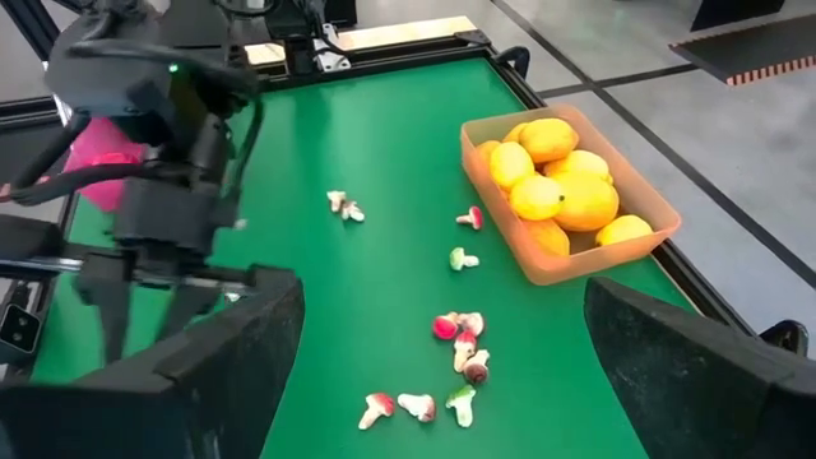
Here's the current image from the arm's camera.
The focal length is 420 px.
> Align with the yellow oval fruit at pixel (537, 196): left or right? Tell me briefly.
Right.
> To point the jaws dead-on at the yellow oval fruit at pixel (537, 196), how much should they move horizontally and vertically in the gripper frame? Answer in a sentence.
It's 138 mm to the right and 78 mm down.
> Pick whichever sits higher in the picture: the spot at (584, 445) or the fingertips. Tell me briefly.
The fingertips are higher in the picture.
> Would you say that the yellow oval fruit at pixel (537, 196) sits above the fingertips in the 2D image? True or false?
True.
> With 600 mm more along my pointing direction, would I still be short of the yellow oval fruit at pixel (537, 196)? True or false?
False
